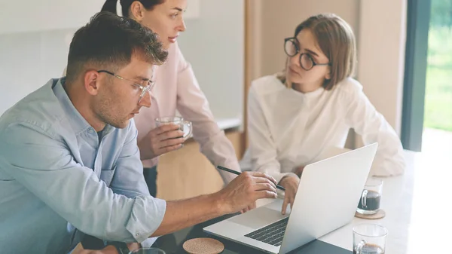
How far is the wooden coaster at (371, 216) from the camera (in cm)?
189.8
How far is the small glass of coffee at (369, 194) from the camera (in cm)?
191.1
